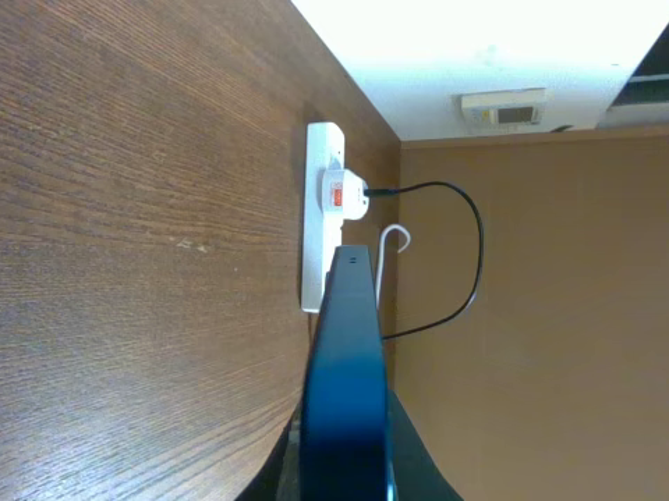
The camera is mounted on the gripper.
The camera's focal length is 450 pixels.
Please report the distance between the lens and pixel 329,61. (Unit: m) 0.54 metres
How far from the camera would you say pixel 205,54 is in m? 0.32 metres
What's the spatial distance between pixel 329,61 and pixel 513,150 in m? 0.46 metres
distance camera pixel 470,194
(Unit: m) 0.87 metres
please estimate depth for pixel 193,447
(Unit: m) 0.32 metres
